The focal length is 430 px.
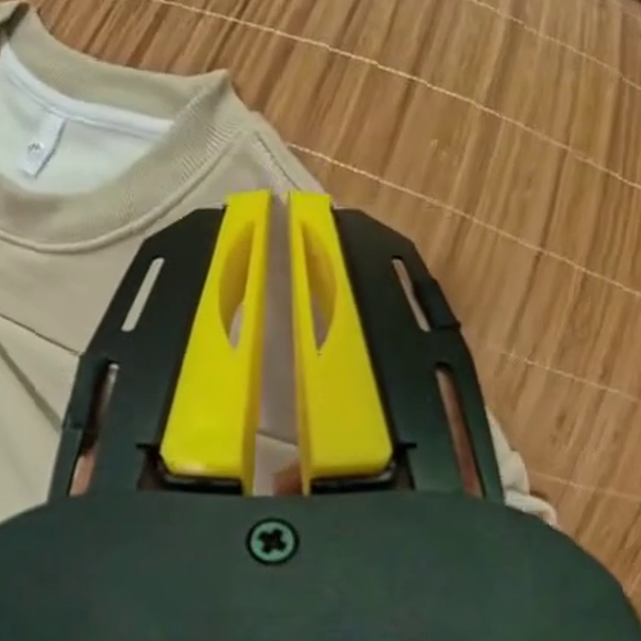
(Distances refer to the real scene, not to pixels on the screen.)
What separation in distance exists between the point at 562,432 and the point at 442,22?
0.23 m

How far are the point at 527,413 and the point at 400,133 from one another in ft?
0.51

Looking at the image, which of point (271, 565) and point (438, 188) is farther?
point (438, 188)

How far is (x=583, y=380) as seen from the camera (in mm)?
209

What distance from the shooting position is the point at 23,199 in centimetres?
17.1

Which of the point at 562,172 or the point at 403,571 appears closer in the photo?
the point at 403,571

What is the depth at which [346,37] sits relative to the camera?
19.6cm

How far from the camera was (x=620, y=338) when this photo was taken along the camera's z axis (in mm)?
209

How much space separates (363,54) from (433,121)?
0.05m

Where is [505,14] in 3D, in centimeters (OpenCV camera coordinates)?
(11.7, -17.1, 19.7)

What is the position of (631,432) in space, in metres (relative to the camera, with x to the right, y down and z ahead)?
(0.174, 0.072, 0.208)

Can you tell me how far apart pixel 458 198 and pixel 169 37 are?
0.18 m

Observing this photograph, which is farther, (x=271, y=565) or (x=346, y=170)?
(x=346, y=170)

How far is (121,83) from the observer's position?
0.557 feet

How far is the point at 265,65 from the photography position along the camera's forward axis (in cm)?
19.6

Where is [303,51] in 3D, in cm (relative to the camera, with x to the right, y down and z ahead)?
(-0.7, -14.2, 19.6)

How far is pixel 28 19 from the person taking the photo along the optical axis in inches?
6.57

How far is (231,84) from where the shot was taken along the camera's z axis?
18.2 cm

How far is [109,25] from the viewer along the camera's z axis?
193 mm

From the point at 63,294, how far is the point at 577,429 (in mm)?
267

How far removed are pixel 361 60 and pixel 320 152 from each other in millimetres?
58
